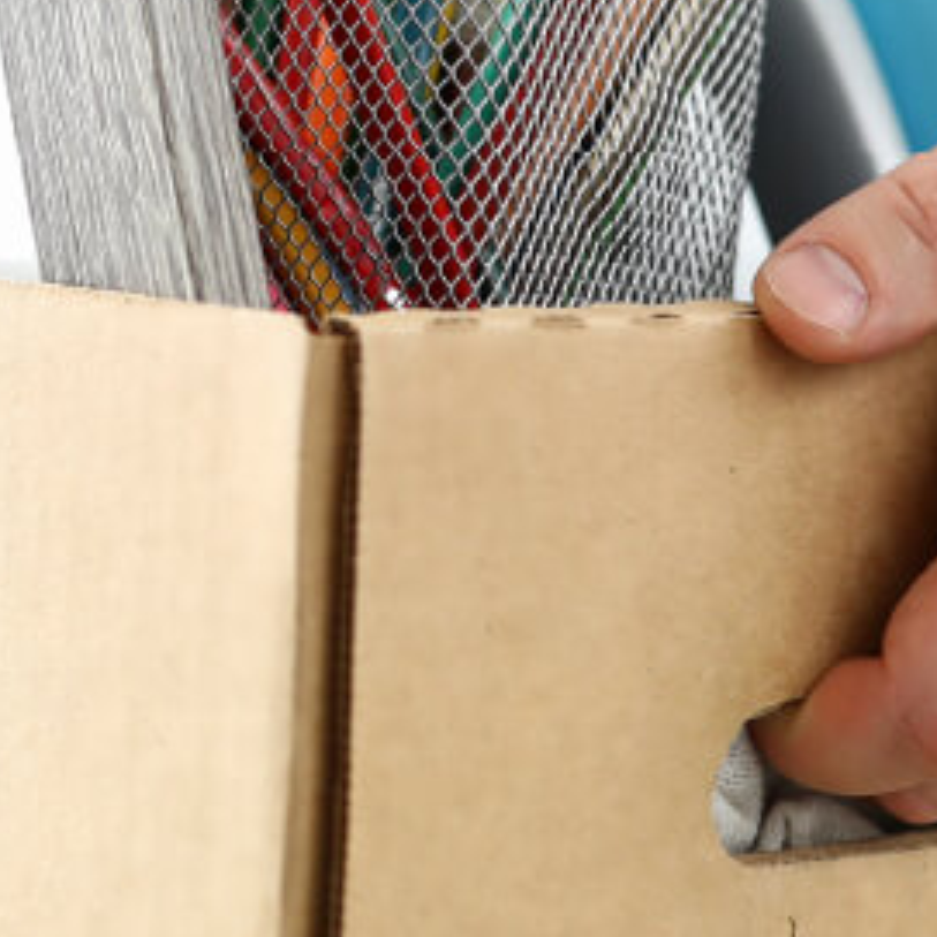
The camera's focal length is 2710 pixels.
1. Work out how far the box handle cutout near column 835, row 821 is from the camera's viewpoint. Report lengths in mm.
459 mm
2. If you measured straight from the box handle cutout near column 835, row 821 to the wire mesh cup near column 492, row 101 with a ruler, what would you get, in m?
0.135 m
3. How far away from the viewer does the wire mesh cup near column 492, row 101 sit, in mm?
471 mm
